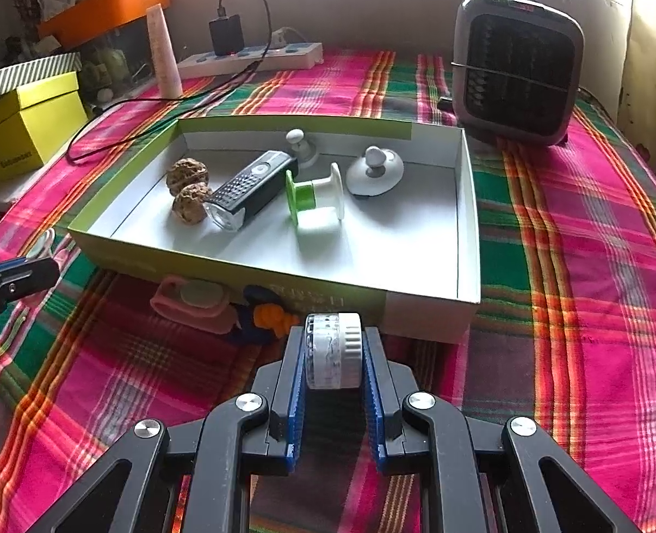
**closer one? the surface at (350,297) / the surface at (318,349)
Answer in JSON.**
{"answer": "surface at (318,349)"}

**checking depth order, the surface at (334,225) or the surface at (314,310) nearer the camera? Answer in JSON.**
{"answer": "surface at (314,310)"}

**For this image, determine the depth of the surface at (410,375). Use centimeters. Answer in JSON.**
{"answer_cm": 8.9}

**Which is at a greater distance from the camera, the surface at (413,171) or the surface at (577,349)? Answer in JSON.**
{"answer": "surface at (413,171)"}

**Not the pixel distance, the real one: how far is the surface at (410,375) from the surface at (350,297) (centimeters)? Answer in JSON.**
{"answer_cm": 5.1}

